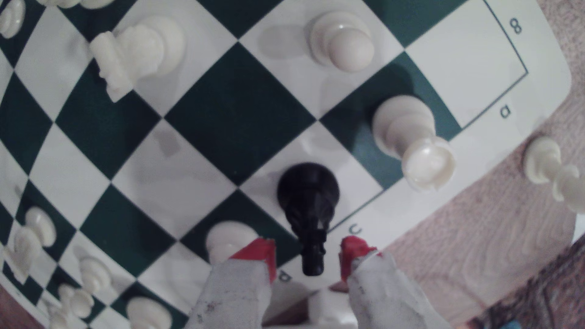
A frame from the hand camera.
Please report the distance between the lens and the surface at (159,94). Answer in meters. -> ~0.115 m
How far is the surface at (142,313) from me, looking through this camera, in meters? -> ~0.156 m
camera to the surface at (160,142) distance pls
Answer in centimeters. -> ~12.3 cm
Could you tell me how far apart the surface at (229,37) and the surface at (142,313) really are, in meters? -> ~0.133 m
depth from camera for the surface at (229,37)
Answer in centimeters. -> ~10.8 cm
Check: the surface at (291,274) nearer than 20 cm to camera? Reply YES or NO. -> YES
